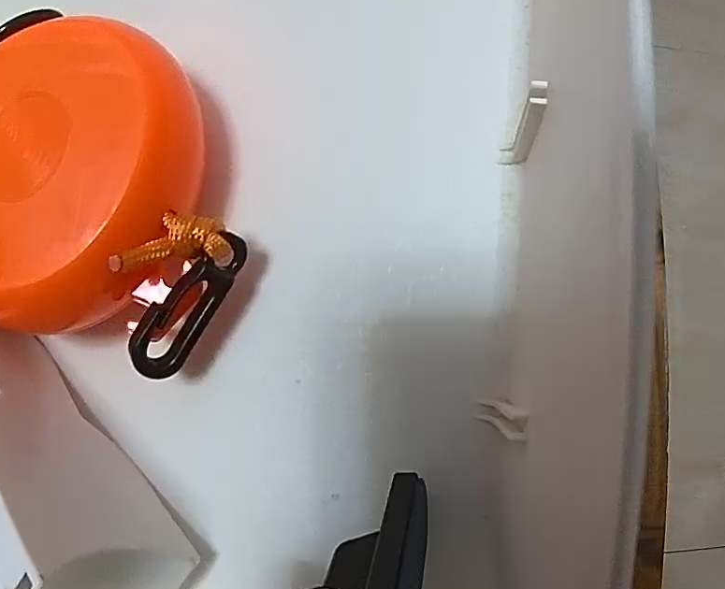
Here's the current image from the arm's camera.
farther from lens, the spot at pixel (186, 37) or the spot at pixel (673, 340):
spot at pixel (673, 340)
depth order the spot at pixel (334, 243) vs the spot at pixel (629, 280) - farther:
spot at pixel (334, 243)
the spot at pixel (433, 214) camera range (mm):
132
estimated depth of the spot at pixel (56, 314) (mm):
118
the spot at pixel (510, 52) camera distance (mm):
132
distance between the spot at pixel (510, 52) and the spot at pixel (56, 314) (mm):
124
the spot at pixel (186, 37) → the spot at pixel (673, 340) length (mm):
776
